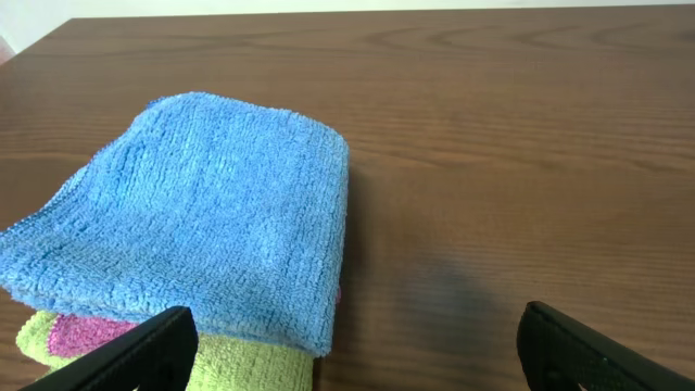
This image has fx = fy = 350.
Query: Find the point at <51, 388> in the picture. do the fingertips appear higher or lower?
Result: higher
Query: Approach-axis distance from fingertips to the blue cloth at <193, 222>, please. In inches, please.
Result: 2.9 inches
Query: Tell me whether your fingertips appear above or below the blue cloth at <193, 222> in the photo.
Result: below
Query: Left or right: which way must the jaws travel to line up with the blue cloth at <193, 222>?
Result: left
